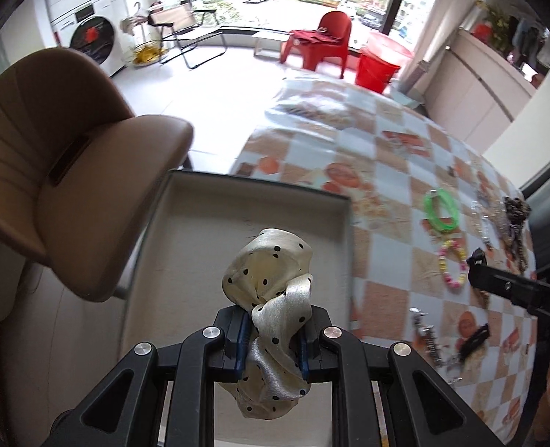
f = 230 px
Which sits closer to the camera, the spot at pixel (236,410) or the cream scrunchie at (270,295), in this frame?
The cream scrunchie at (270,295), I think.
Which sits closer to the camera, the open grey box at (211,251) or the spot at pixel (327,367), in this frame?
The spot at pixel (327,367), I think.
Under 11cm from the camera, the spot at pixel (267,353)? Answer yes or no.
yes
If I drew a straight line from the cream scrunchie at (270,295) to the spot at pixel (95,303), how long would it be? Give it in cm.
roughly 96.6cm
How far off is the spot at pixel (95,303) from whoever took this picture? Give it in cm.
It's 66.3cm away.
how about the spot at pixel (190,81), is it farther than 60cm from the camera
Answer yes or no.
yes
